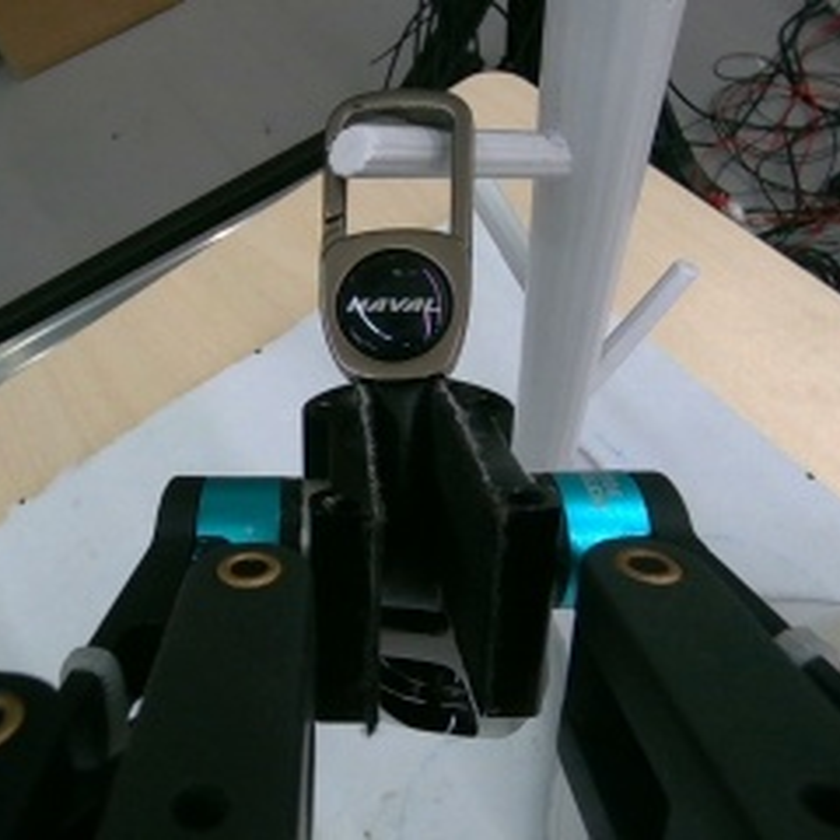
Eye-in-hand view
How wide do my fingers need to spread to hold the black round HAVAL badge?
Answer: 1.6 centimeters
please estimate depth for the black round HAVAL badge
Answer: 10.9 centimeters
